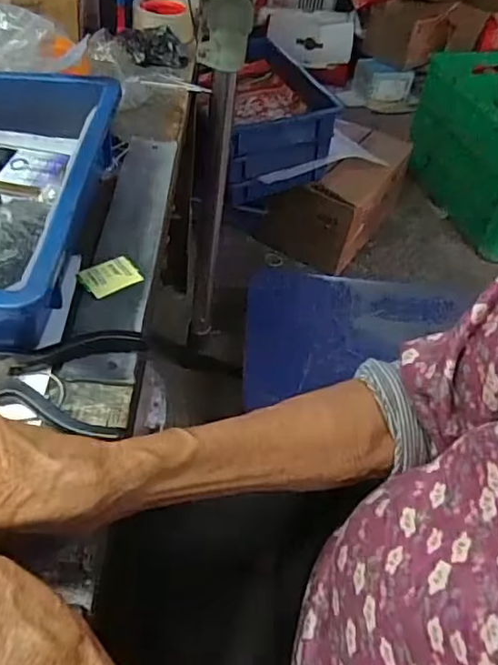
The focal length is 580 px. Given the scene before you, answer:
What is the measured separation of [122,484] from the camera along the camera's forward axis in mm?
282

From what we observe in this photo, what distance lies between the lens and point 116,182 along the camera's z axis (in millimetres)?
578

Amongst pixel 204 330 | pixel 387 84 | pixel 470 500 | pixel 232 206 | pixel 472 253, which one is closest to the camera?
pixel 470 500

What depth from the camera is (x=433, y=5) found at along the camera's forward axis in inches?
93.66

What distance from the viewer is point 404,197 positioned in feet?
5.989

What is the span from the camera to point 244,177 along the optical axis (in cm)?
133.7

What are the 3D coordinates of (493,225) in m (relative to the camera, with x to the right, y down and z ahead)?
(0.731, -0.328, 1.764)

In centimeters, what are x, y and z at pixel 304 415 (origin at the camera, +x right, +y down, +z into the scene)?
(3.2, 4.6, 34.8)

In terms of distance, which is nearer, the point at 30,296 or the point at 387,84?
the point at 30,296

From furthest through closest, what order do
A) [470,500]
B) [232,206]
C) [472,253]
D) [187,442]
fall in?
[472,253]
[232,206]
[187,442]
[470,500]

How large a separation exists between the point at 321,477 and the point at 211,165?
3.388 ft

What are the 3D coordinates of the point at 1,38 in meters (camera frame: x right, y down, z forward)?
(-0.262, -0.310, 0.565)

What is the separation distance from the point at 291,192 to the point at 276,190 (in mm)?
44

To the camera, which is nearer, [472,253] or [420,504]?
[420,504]

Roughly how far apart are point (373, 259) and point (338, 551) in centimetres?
146.7

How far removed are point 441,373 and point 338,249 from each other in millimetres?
1327

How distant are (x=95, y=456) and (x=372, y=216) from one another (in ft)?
4.756

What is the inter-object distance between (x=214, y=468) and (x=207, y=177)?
3.526 ft

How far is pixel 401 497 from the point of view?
12.36 inches

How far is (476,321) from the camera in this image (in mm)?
323

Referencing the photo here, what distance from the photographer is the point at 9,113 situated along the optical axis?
57.3cm

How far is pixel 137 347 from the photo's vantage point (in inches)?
16.45

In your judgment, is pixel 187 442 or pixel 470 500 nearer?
pixel 470 500
